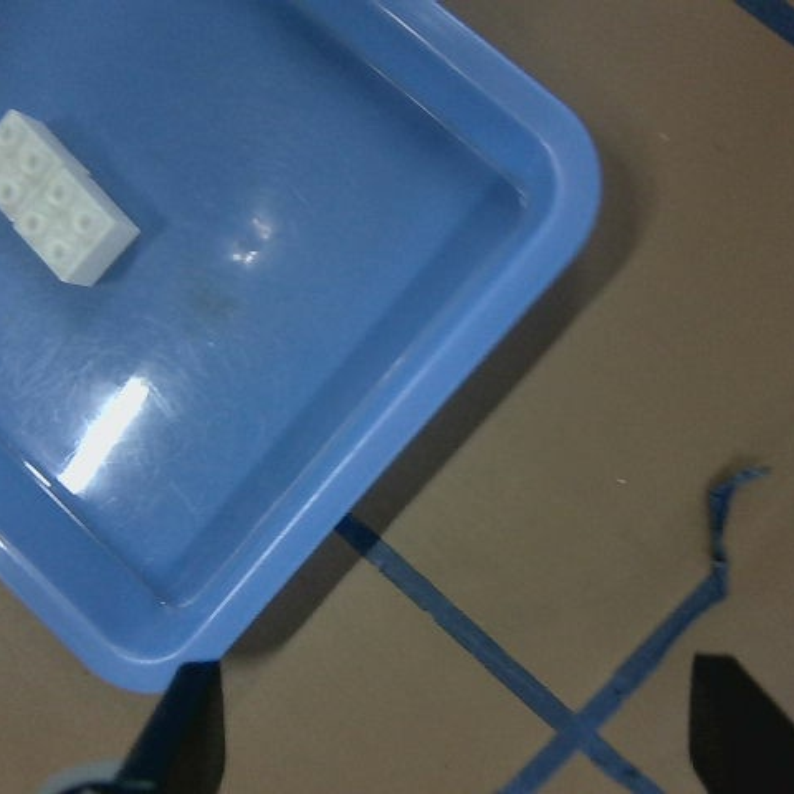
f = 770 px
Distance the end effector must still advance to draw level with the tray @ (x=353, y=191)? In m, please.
0.149 m
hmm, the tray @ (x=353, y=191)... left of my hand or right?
Left
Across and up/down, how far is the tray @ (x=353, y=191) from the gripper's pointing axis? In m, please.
Left by 0.029 m, up by 0.121 m
